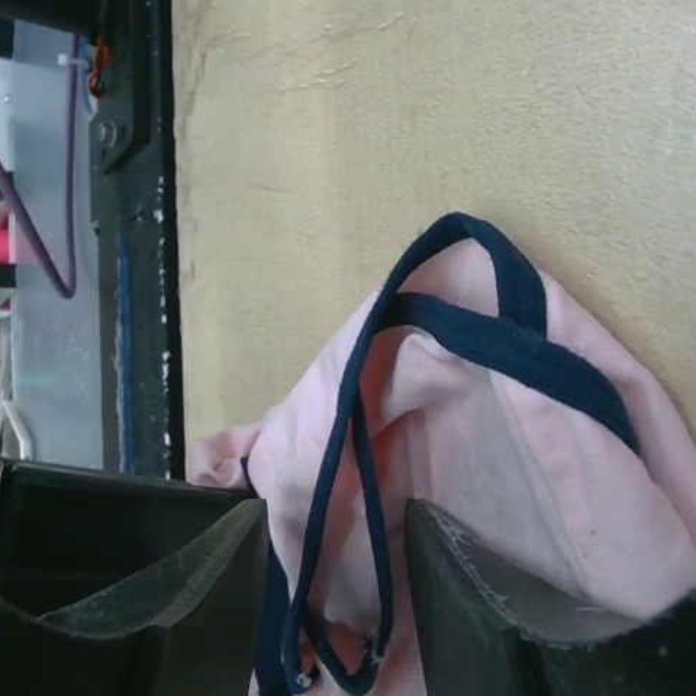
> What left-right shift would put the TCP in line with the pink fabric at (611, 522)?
Right: 0.045 m
